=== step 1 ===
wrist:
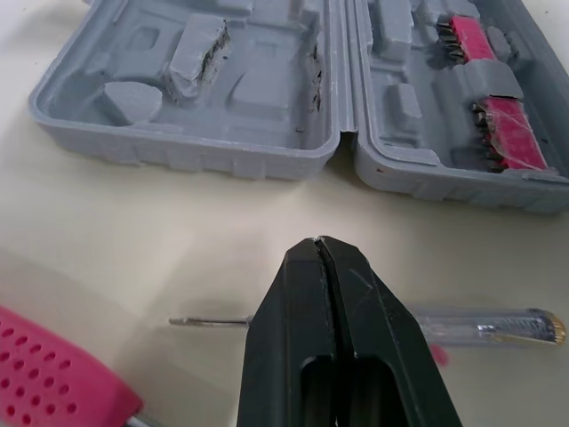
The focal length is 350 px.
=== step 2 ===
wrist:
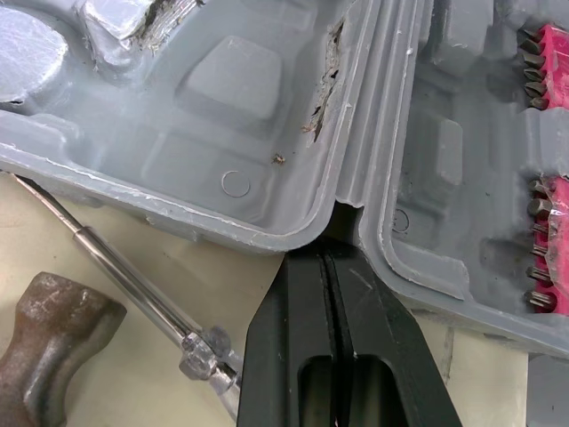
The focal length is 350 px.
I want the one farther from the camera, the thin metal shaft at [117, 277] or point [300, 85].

point [300, 85]

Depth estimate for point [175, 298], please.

9.5 cm

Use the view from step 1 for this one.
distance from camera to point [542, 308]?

13.2 cm

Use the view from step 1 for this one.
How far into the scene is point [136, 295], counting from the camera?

12.5 cm

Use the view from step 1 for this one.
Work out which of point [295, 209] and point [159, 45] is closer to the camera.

point [295, 209]

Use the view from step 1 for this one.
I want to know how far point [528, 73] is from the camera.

19.7 cm

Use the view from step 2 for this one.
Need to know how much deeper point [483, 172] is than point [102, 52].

2.9 cm

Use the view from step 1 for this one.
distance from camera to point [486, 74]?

18.1 cm

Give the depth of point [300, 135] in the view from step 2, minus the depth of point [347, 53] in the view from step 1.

-8.1 cm

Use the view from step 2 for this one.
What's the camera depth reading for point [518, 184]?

12.4 cm

